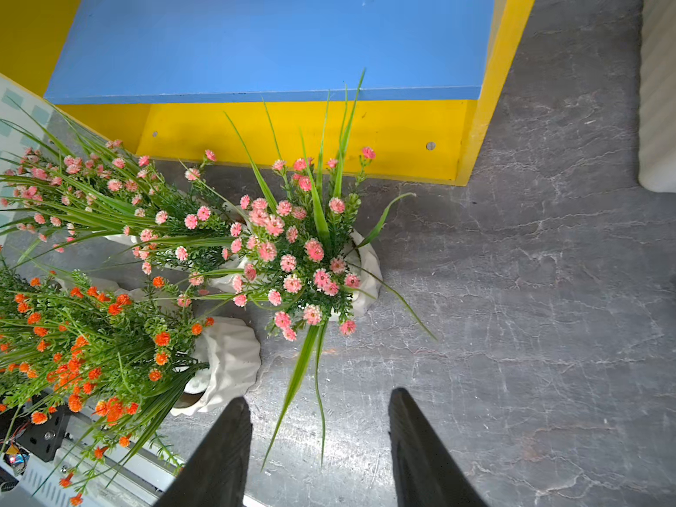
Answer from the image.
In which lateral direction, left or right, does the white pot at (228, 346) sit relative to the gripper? Left for the white pot at (228, 346).
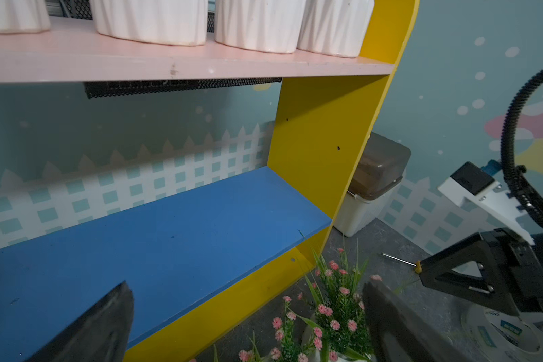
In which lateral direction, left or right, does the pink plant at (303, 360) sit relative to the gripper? Right for the pink plant at (303, 360).
